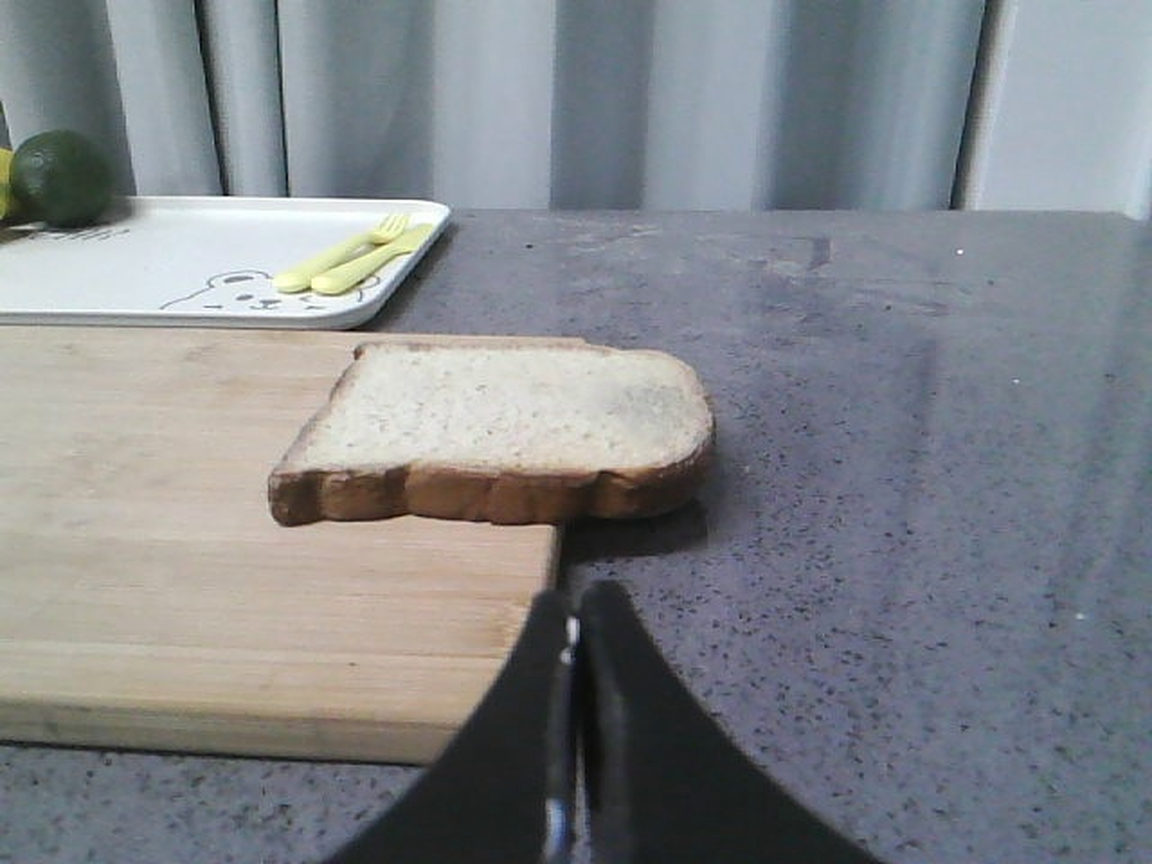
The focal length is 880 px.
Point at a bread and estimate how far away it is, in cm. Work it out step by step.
Position in the image: (481, 431)
Edge pixels: (301, 431), (713, 428)
Apparent span = √((713 − 301)² + (431 − 428)²) = 412 px
True span ≈ 13.7 cm
Depth = focal length × true span ÷ apparent span = 880 × 13.7 ÷ 412 = 29.3 cm
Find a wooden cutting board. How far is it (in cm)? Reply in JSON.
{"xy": [173, 621], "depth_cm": 23.3}
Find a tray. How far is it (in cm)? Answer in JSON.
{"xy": [186, 261], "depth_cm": 58.1}
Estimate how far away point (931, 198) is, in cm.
70.8
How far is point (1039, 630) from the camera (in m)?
0.251
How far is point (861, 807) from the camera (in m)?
0.198
